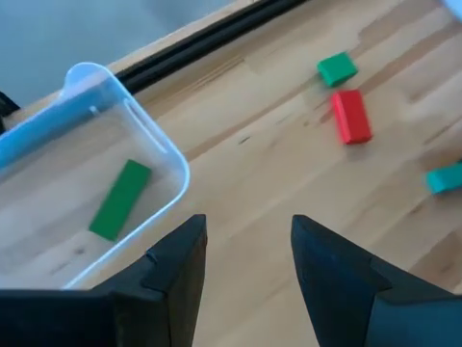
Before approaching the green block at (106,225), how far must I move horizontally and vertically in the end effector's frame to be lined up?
left by 4.8 inches, then down by 3.4 inches
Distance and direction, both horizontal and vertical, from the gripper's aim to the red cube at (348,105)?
right by 5.0 inches, then up by 0.4 inches
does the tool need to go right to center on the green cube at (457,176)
yes
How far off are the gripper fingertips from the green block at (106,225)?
~8.6 inches
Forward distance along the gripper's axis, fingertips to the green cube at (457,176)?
~8.8 inches
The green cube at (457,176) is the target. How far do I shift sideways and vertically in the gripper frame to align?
right by 9.6 inches, then down by 2.4 inches
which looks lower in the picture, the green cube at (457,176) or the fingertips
the fingertips
